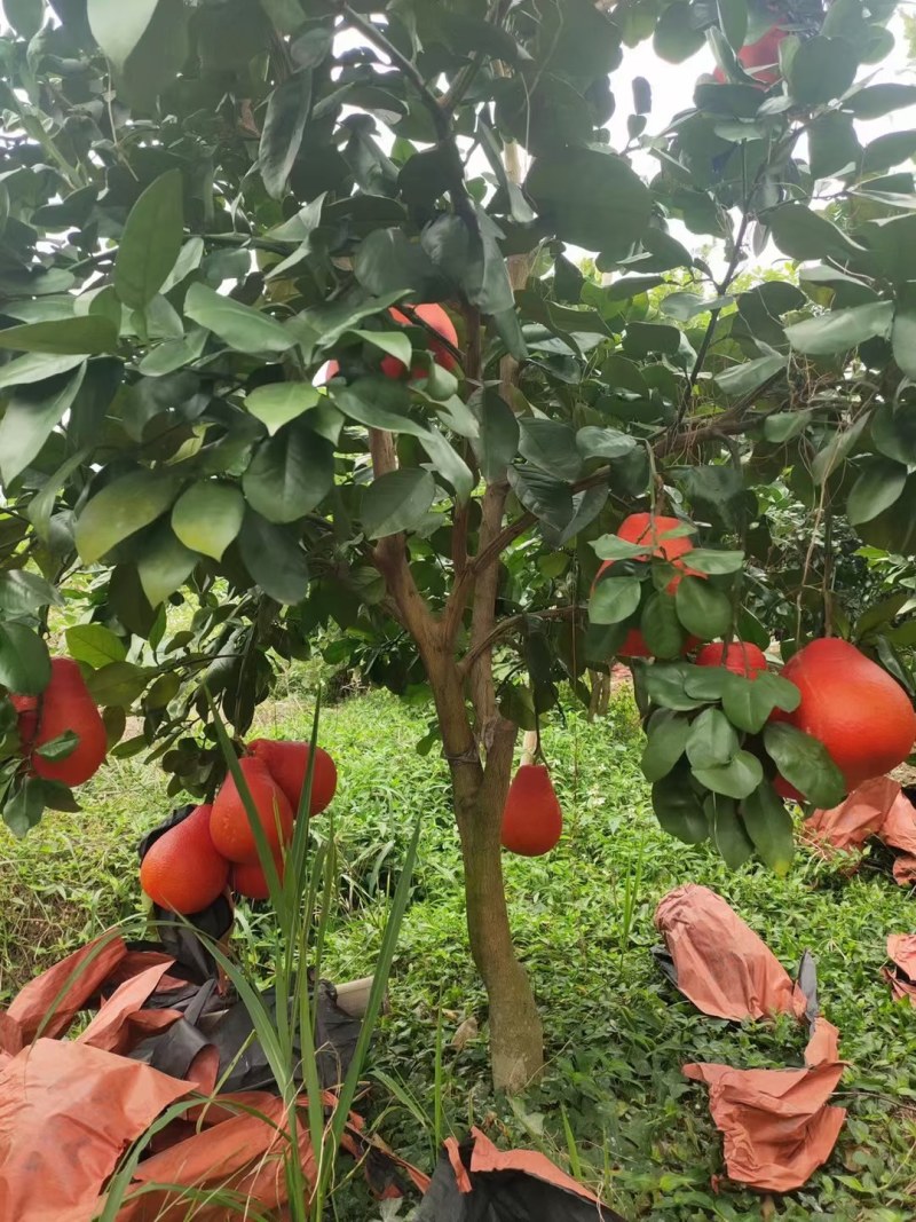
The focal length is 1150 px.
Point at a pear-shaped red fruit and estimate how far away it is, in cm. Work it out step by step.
Pixel: (60, 719)
Edge pixels: (54, 657), (70, 785)
Span in the image = sqrt((70 - 54)^2 + (785 - 657)^2) = 129 px
True span: about 17.4 cm
Distance from the camera = focal length * true span / span in the image = 1150 * 17.4 / 129 = 155.1 cm
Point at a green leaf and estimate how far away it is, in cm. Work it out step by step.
Pixel: (150, 241)
Edge pixels: (129, 308), (172, 170)
Span in the image = sqrt((172 - 129)^2 + (308 - 170)^2) = 145 px
True span: about 13.9 cm
Distance from the camera = focal length * true span / span in the image = 1150 * 13.9 / 145 = 110.2 cm
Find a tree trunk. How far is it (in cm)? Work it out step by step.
Pixel: (496, 915)
Edge pixels: (499, 725), (514, 1092)
Span in the image = sqrt((514 - 499)^2 + (1092 - 725)^2) = 367 px
True span: about 68.1 cm
Distance from the camera = focal length * true span / span in the image = 1150 * 68.1 / 367 = 213.4 cm
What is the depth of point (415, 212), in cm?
137.7
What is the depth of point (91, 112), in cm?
156.5
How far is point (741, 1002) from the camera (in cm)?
266.1
